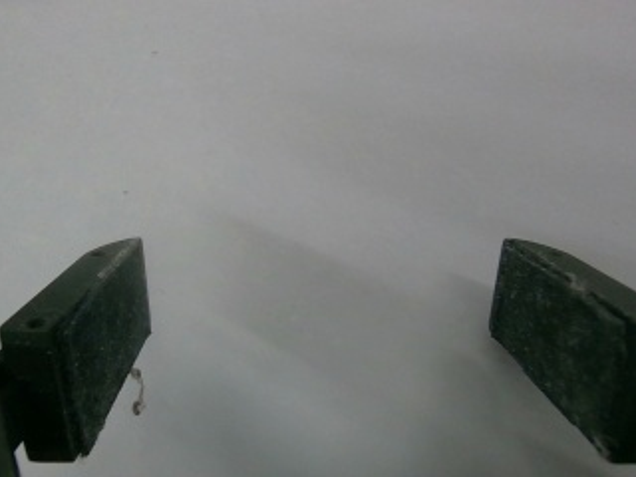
What's the distance to pixel (x=472, y=60) from the camera position (inches)? Answer in JSON.

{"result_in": 5.2}

Tell me the distance between the camera and pixel (x=140, y=177). Answer in inches. Answer in JSON.

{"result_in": 5.4}

Now determine: pixel (x=416, y=257) or pixel (x=134, y=106), which is farther from the camera? Answer in JSON.

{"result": "pixel (x=134, y=106)"}

depth from camera for pixel (x=569, y=104)
Answer in inches. Answer in JSON.

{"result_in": 4.8}

Work out how far pixel (x=569, y=104) is from pixel (x=472, y=60). Answer in inches. Answer in JSON.

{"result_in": 1.2}

From the camera, how far is pixel (x=591, y=259) (inches)? Answer in JSON.

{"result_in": 4.3}

Under 1.7 inches from the camera, pixel (x=446, y=378)? Answer in JSON.

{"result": false}

Q: distance between pixel (x=140, y=177) and pixel (x=591, y=259) (inches)? Answer in JSON.

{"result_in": 5.1}

